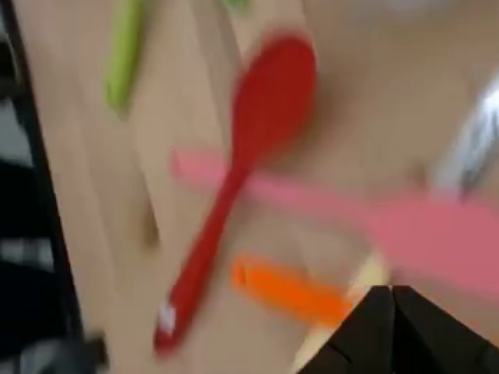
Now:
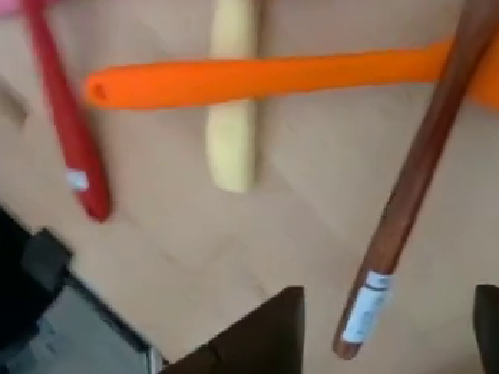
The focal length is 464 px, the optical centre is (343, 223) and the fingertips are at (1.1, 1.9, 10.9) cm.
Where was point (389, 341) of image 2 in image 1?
out of view
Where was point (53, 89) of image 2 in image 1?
[203, 250]
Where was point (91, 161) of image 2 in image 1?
[187, 306]
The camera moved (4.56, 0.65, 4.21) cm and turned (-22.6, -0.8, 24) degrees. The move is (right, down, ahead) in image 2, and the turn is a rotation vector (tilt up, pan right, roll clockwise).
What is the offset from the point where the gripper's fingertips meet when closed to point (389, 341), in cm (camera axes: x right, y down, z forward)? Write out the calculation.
Same point in image 1: out of view, so can't triangulate
Depth by eye ≈ 22.4 cm
Right of the camera = (x - centre x) × depth / focal length = (389 - 343) × 22.4 / 464 = 2.2 cm
Down from the camera = (y - centre y) × depth / focal length = (341 - 223) × 22.4 / 464 = 5.7 cm
Offset = (right, down, depth) - fingertips = (2.2, 5.7, 22.4) - (1.1, 1.9, 10.9) = (1.1, 3.8, 11.5) cm
Would the fingertips close on that exact spot? no
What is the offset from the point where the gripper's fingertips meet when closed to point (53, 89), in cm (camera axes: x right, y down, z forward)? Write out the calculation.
Same point in image 1: (203, 250)
Lens distortion: small
Corrected for the turn = (203, 250) rotated by (22.6, 0.8, -24) degrees = (191, 124)
Disparity in x = 191 - 53 = 138 px
Pixels from centre = 191 - 343 = -152 px
Depth = (focal length × move right - pixels from centre × move ahead) / disparity = (464 × 4.56 - (-152) × 4.21) / 138 = (2115.84 - (-639.92)) / 138 = 2755.76 / 138 = 20.0 cm
Right of the camera = (x - centre x) × depth / focal length = (53 - 343) × 20.0 / 464 = -12.5 cm
Down from the camera = (y - centre y) × depth / focal length = (89 - 223) × 20.0 / 464 = -5.8 cm
Offset = (right, down, depth) - fingertips = (-12.5, -5.8, 20.0) - (1.1, 1.9, 10.9) = (-13.6, -7.7, 9.1) cm
Would the fingertips close on that exact spot? no
